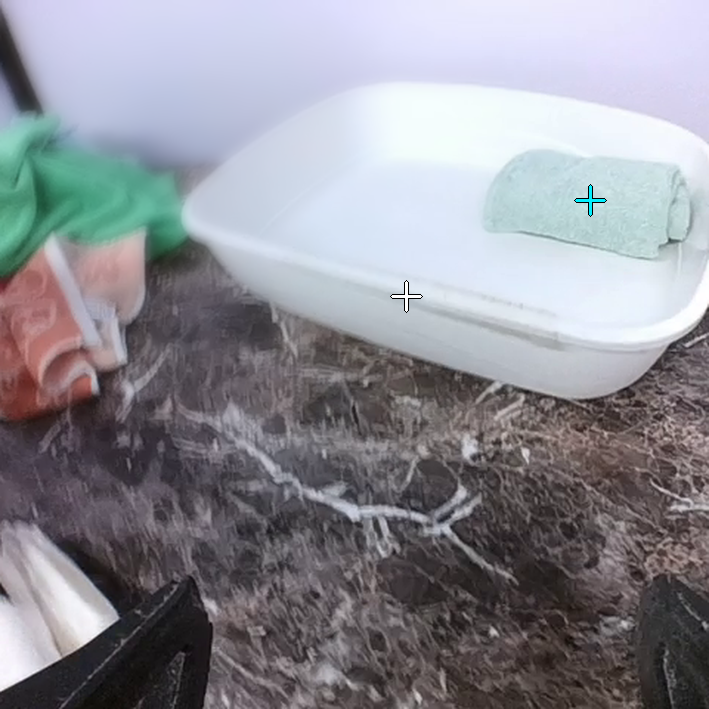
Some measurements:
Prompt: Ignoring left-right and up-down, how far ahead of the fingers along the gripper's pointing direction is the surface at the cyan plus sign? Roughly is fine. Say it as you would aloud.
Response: twenty-nine centimetres

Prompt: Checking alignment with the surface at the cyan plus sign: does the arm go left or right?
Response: right

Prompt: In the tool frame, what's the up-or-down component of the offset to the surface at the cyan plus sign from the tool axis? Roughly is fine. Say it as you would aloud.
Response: up four centimetres

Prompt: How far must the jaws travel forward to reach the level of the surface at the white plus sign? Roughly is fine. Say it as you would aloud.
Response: seventeen centimetres

